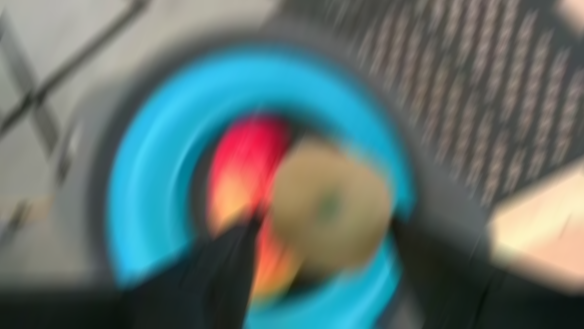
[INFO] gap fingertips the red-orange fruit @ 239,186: 8.6 centimeters.
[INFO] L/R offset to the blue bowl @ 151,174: Left: 10.8 centimeters.
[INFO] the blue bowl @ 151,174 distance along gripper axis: 9.0 centimeters.
